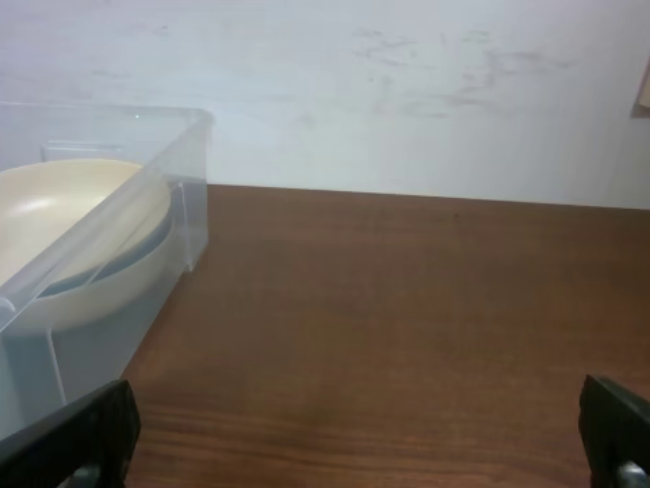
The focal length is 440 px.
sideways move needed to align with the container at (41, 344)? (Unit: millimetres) Maybe 154 mm to the left.
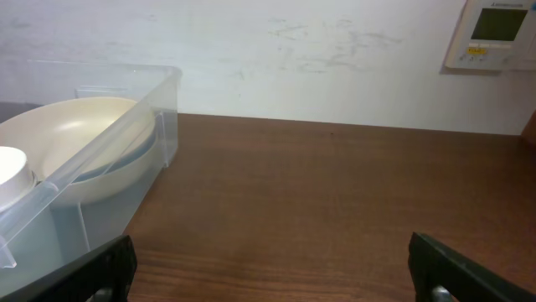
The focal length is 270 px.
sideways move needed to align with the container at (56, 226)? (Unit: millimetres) Maybe 156 mm to the left.
